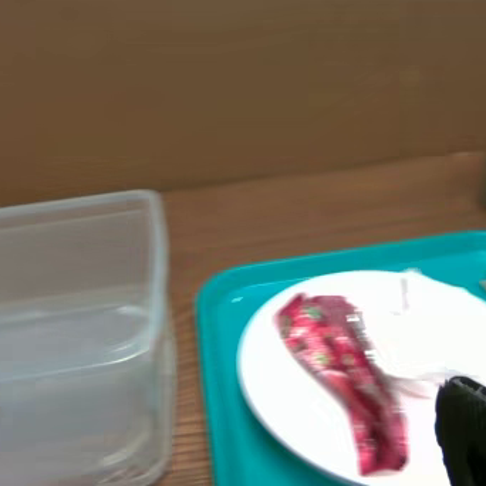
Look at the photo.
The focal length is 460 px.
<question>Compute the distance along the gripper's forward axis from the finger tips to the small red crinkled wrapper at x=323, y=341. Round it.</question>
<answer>Approximately 18 cm.</answer>
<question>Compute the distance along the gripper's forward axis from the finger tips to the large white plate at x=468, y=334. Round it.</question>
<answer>Approximately 18 cm.</answer>
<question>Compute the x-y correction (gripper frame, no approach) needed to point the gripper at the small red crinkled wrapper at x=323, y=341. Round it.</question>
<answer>7 cm to the right / 13 cm down.</answer>
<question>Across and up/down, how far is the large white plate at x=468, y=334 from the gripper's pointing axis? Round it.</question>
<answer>17 cm to the right / 13 cm down.</answer>
